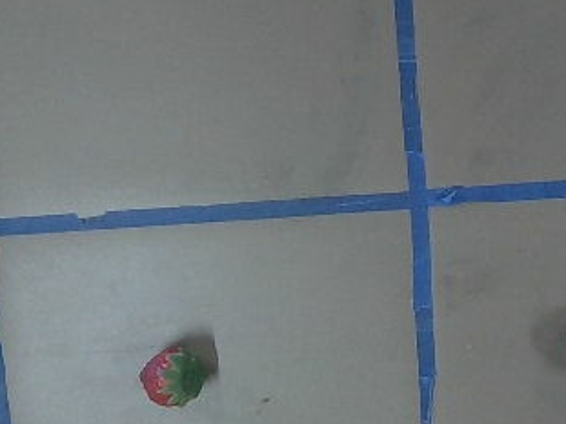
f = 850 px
The distance from the camera to pixel (x=343, y=259) is 47.5 cm.
Pixel (x=126, y=166) lies at a distance from pixel (x=68, y=202) of about 3.9 cm.
distance from pixel (x=22, y=181) to pixel (x=90, y=423) is roughly 14.3 cm
